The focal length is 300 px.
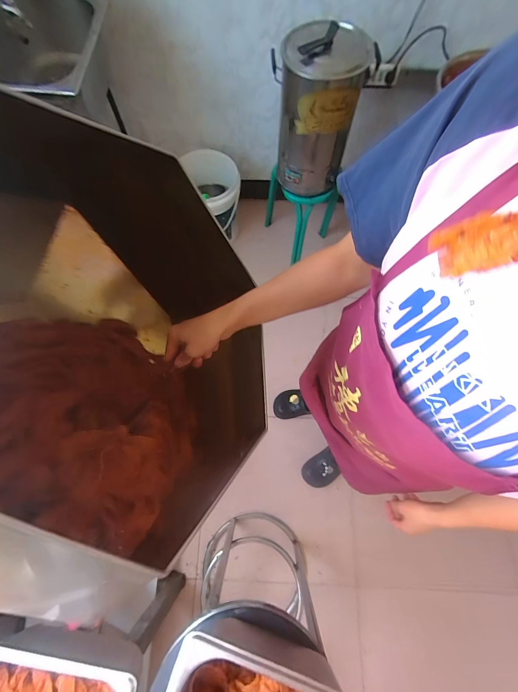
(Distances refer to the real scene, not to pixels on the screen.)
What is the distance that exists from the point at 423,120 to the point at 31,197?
554 mm

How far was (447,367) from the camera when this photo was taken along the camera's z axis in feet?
0.80

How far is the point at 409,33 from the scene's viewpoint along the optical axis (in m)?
0.93

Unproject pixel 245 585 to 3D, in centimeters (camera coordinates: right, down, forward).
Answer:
(-4.8, 85.8, 108.3)

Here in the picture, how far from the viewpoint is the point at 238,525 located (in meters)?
1.10

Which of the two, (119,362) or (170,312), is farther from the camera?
(170,312)

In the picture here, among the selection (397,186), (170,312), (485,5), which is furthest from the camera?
(485,5)

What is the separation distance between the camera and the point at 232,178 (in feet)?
4.75

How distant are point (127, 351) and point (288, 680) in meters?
0.55

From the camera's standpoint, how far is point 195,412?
62.8cm

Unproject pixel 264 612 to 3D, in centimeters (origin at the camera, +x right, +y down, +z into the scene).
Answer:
(0.9, 45.4, 51.6)

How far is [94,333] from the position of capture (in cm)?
57.4

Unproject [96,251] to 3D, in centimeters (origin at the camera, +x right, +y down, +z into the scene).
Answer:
(-31.2, -18.1, 58.1)

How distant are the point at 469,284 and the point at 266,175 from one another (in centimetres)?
146.4

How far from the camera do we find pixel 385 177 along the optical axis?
319mm

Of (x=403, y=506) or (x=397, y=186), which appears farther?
(x=403, y=506)

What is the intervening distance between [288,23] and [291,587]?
1.83 metres

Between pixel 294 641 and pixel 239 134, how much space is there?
160.3 cm

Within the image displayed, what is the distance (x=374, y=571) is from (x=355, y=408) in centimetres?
99.7

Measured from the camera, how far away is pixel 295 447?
4.077 ft

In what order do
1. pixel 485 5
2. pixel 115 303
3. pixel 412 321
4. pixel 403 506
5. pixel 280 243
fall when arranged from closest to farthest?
pixel 412 321 < pixel 403 506 < pixel 115 303 < pixel 485 5 < pixel 280 243

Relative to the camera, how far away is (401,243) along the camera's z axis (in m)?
0.28
